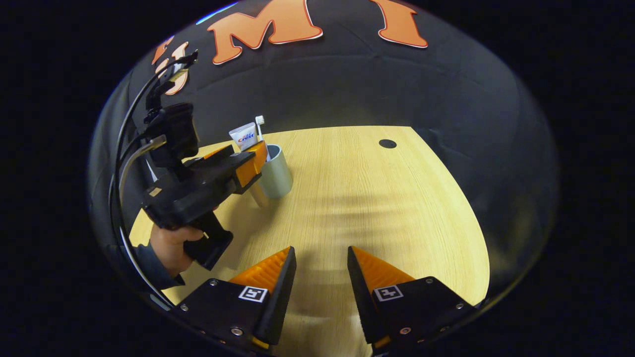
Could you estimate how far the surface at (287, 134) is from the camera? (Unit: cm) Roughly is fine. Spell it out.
fifty-five centimetres
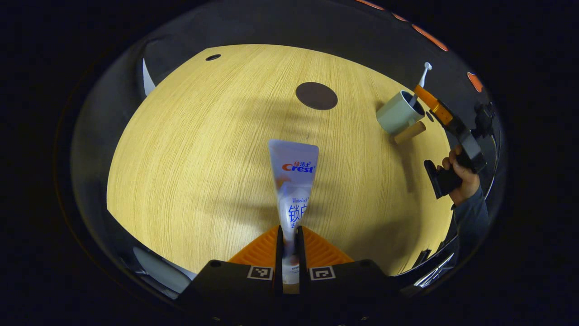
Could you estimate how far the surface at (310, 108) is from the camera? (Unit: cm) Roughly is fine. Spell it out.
twenty-seven centimetres
